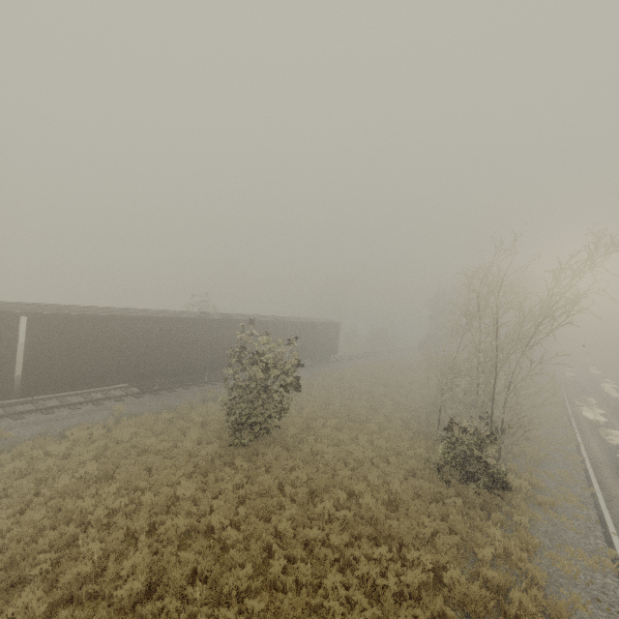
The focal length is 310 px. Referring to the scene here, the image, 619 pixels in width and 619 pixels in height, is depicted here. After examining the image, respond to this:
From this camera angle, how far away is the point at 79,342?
14625 millimetres

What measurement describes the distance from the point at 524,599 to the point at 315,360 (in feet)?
85.0

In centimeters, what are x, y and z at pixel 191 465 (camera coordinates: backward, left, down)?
(-1170, 444, 591)

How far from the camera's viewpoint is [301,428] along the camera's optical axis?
1658cm

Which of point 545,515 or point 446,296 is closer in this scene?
point 545,515

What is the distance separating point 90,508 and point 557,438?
24.8m

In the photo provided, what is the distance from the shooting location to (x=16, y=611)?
234 inches

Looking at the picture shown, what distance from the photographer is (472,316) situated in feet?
49.7

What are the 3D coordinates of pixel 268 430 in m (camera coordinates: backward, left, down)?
(-12.69, 1.69, 4.98)

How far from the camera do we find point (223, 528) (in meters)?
9.36

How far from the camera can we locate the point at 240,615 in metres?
6.22

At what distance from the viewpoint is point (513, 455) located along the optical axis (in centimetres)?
1620

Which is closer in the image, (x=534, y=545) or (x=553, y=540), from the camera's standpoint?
(x=534, y=545)

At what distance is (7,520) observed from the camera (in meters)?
8.34

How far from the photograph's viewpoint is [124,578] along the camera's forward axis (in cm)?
679

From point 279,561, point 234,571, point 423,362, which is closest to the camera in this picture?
point 234,571

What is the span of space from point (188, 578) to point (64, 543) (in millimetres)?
3372

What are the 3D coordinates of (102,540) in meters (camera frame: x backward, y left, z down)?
(-8.38, 5.62, 6.25)

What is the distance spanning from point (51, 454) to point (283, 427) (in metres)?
9.66

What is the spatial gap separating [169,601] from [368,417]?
1523 centimetres

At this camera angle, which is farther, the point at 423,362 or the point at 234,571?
the point at 423,362

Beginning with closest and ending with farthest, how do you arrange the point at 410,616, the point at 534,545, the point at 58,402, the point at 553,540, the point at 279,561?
the point at 410,616
the point at 279,561
the point at 534,545
the point at 553,540
the point at 58,402
